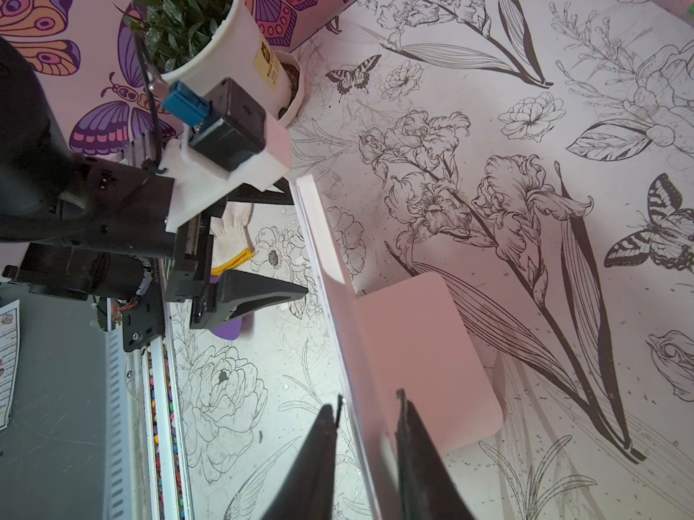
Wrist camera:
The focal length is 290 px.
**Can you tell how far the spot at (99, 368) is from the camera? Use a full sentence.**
Relative to the camera, the spot at (99, 368) sits at a depth of 47.8 cm.

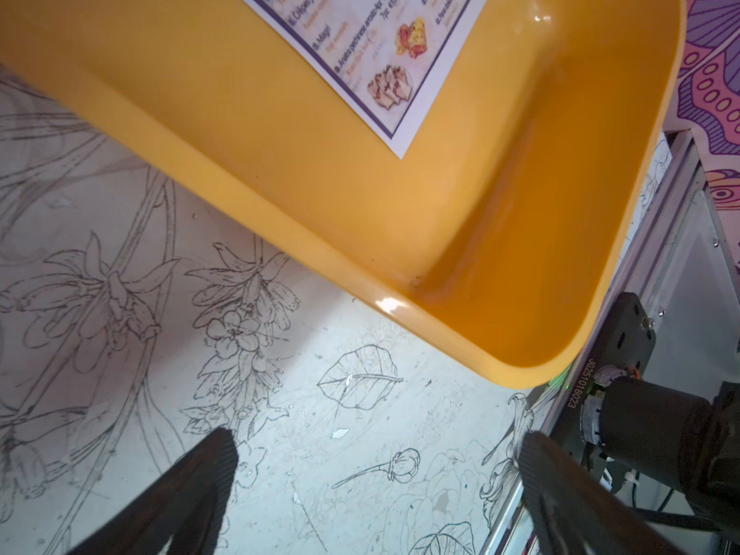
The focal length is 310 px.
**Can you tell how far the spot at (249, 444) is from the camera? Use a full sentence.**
Relative to the camera, the spot at (249, 444) sits at a depth of 14.5 cm.

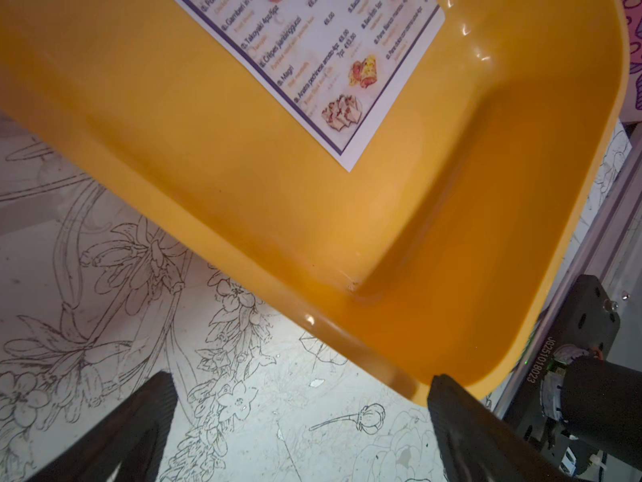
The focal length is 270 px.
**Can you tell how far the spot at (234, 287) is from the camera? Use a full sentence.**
Relative to the camera, the spot at (234, 287) sits at a depth of 14.8 cm.

